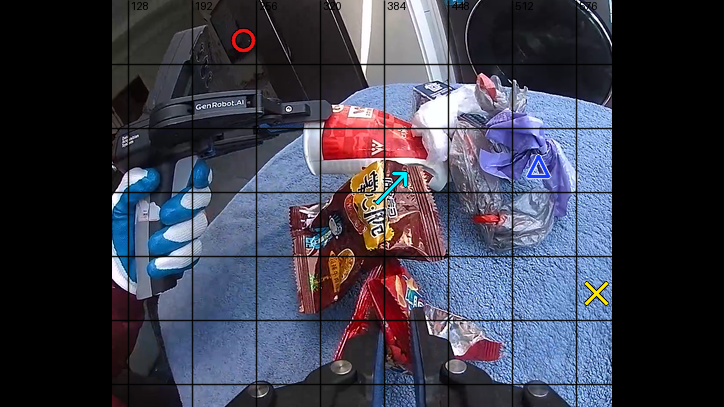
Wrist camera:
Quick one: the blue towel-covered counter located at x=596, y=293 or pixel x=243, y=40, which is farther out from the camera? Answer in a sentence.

Of the pair pixel x=243, y=40 and the blue towel-covered counter located at x=596, y=293, the one farther out is pixel x=243, y=40.

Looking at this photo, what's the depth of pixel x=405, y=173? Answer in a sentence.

Relative to the camera, pixel x=405, y=173 sits at a depth of 15.2 cm.

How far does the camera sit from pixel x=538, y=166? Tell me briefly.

The depth at pixel x=538, y=166 is 16.5 cm.

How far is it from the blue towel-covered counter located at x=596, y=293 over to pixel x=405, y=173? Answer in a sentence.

The direct distance between the blue towel-covered counter located at x=596, y=293 and pixel x=405, y=173 works out to 15.6 cm.

